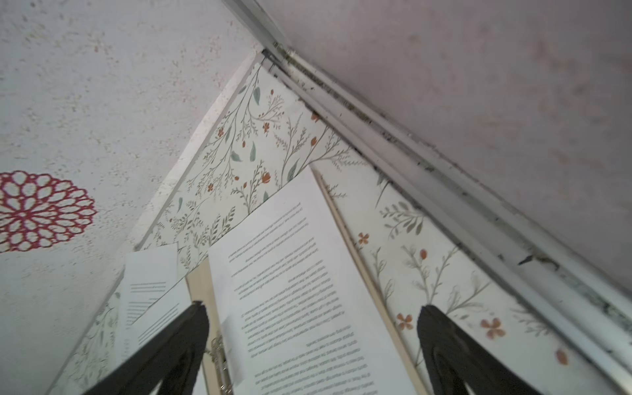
farther from viewpoint pixel (x=483, y=192) vs pixel (x=226, y=319) = Pixel (x=226, y=319).
pixel (x=94, y=131) depth from viewpoint = 0.347 m.
sensor-to-pixel (x=230, y=133) distance = 0.378 m.
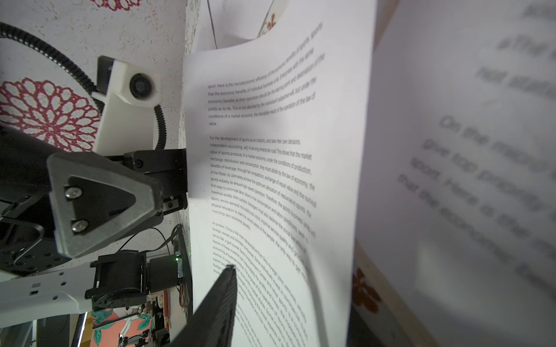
farther from viewpoint pixel (x=258, y=241) vs pixel (x=285, y=118) = Pixel (x=258, y=241).
pixel (x=401, y=171) depth from viewpoint = 0.065 m.
sensor-to-pixel (x=298, y=149) distance = 0.101 m.
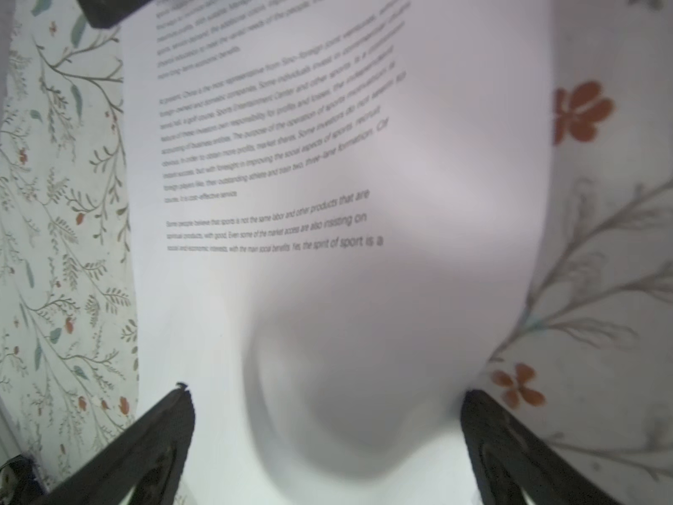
farther from viewpoint pixel (x=203, y=422) vs pixel (x=437, y=412) = Pixel (x=203, y=422).
pixel (x=639, y=328) depth from viewpoint = 0.080 m.
sensor-to-pixel (x=52, y=406) distance = 0.236 m.
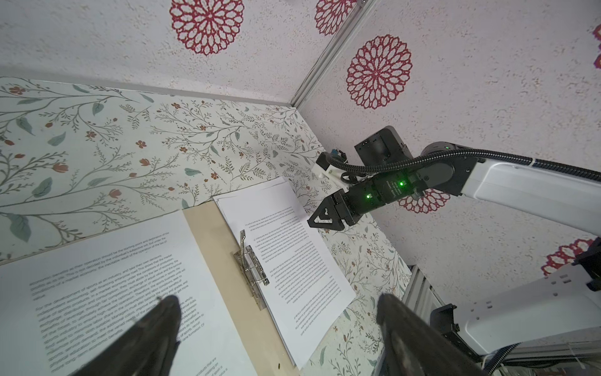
farther from viewpoint pixel (x=393, y=286) vs pixel (x=118, y=332) = Pixel (x=393, y=286).
pixel (x=519, y=57) depth from viewpoint = 0.501 m.
sensor-to-pixel (x=430, y=54) distance = 0.605 m.
